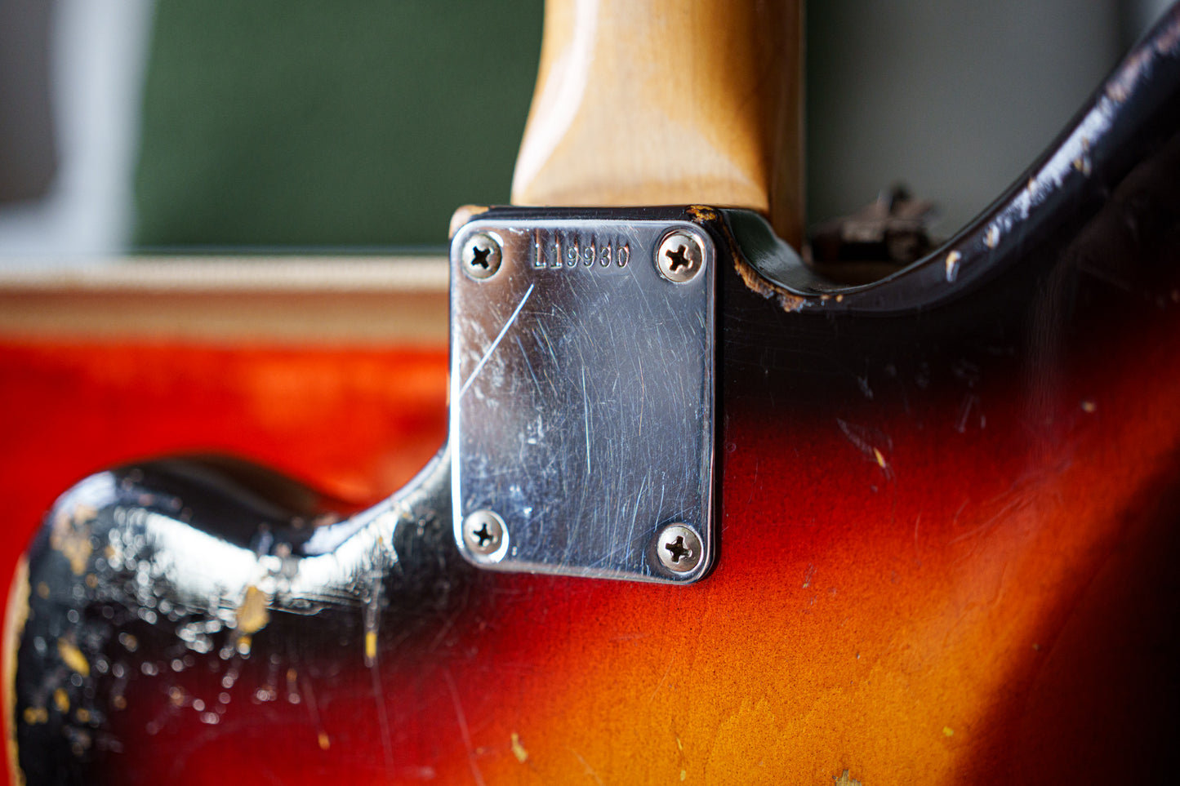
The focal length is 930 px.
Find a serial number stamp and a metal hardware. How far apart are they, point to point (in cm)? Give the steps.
Serial number stamp: at (577, 250), depth ≈ 16.7 cm
Metal hardware: at (584, 392), depth ≈ 16.7 cm
Offset across the image ≈ 2.5 cm
Depth offset = 16.7 - 16.7 = 0.0 cm
Straight-line distance = sqrt(offset across the image^2 + depth offset^2) = sqrt(2.5^2 + 0.0^2) = 2.5 cm
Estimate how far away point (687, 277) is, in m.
0.161
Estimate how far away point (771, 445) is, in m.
0.161
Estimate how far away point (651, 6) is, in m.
0.184
